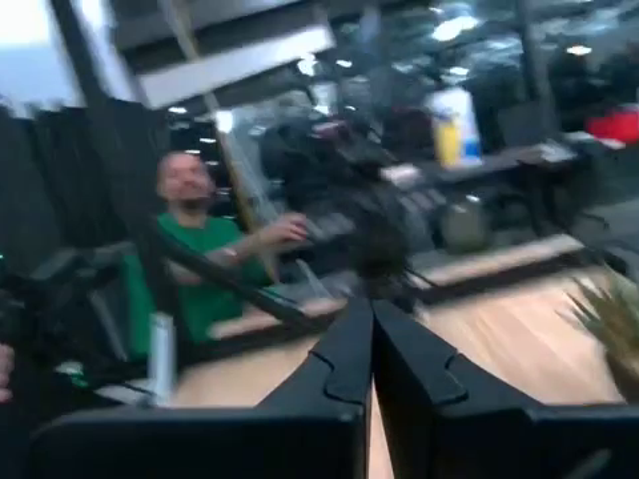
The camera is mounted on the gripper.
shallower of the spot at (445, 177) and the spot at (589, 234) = the spot at (445, 177)
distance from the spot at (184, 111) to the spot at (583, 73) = 313 centimeters
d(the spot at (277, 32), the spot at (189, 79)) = 80 centimeters
